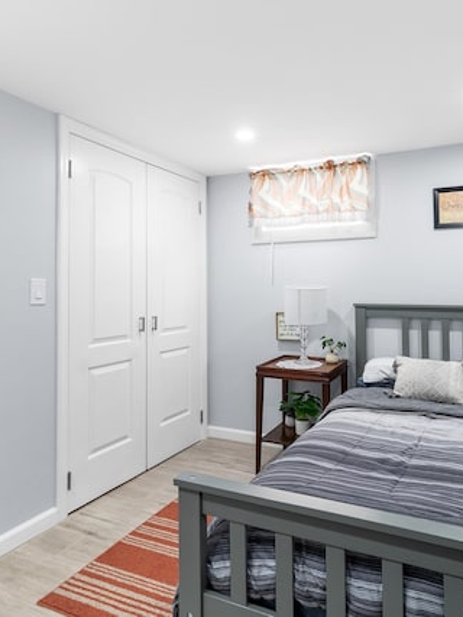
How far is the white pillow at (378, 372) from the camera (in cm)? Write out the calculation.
Endpoints: (362, 374), (395, 374)
True size ~ 21.7 cm
Apparent size = 395 - 362 = 33 px
Focal length ~ 450 px
Distance = focal length * true size / apparent size = 450 * 21.7 / 33 = 295.9 cm
